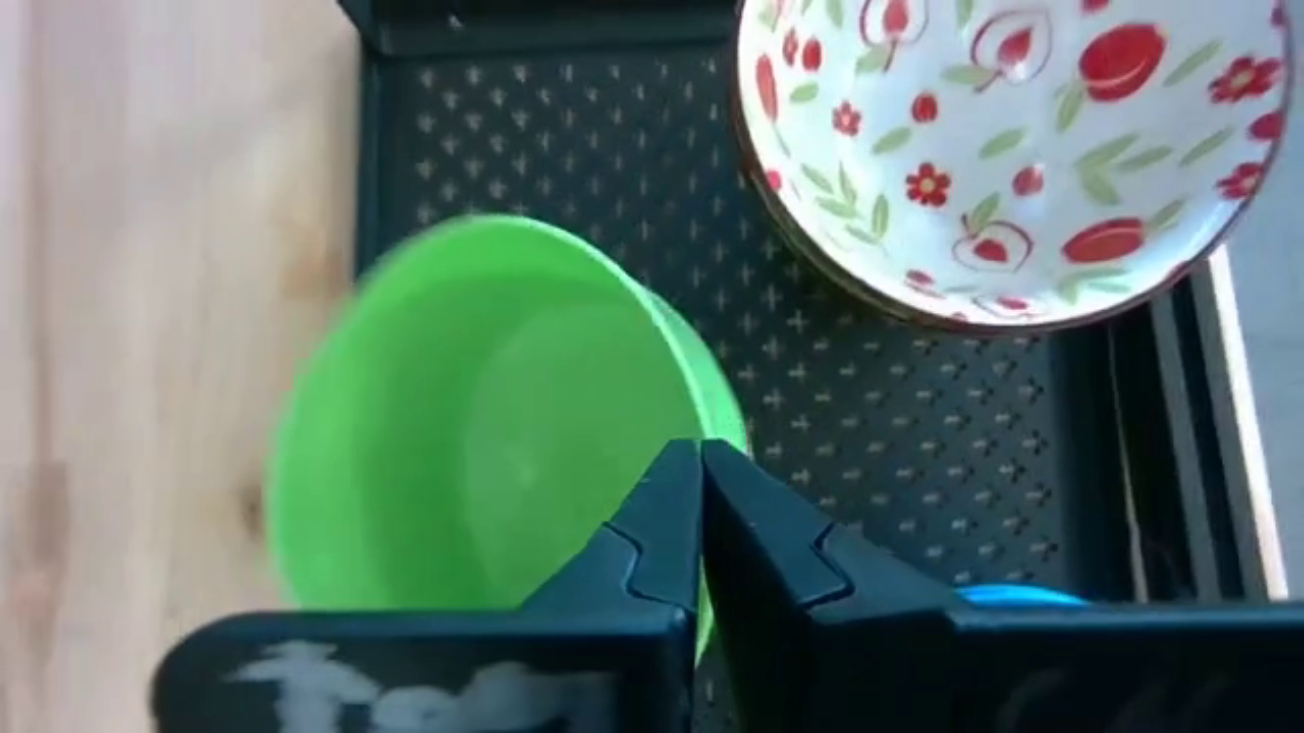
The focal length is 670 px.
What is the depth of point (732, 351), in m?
0.211
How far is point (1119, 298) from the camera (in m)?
0.142
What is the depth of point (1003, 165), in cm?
18.7
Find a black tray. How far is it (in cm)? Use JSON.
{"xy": [970, 444], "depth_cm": 20.5}
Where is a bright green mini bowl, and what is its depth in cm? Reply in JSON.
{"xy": [504, 379], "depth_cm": 18.3}
